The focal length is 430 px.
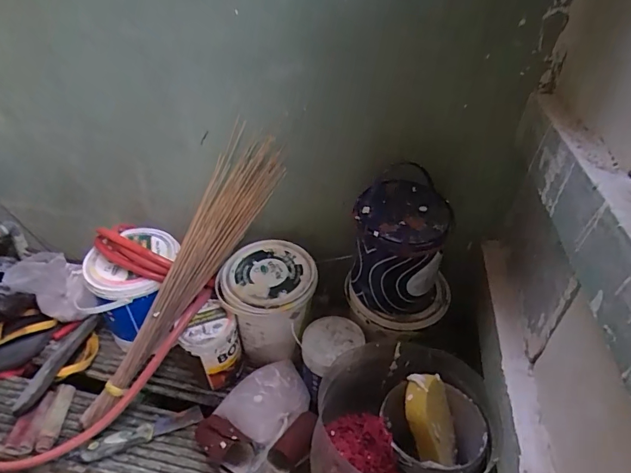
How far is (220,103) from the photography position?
76.1cm

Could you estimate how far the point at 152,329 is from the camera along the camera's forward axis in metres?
0.749

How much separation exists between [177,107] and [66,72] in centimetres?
20.5

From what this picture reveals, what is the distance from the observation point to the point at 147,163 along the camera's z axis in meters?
0.833

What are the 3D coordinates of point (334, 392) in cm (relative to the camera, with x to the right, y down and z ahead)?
(3.2, 26.6, 73.1)

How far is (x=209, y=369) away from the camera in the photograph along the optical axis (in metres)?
0.765

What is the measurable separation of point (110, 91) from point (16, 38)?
0.608 ft

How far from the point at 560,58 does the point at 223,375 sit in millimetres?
727

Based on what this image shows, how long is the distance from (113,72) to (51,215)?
15.91 inches

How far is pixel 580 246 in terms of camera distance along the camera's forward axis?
413 millimetres

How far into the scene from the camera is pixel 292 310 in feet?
2.440

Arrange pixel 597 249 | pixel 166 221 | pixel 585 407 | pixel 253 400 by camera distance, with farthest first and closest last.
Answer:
pixel 166 221 → pixel 253 400 → pixel 585 407 → pixel 597 249

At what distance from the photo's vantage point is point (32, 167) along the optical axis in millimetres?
892

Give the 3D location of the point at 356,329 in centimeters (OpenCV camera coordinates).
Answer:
(7.0, 16.0, 74.1)

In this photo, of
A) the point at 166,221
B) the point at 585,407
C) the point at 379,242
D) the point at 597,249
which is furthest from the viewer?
the point at 166,221

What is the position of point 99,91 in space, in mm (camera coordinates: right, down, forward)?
(-382, -258, 761)

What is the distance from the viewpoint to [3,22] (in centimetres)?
74.5

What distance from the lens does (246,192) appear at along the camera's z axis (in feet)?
2.426

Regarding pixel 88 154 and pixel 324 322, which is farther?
pixel 88 154

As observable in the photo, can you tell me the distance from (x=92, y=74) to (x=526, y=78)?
70.1 cm

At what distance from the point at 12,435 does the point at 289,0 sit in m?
0.830

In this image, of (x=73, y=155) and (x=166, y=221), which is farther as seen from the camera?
(x=166, y=221)
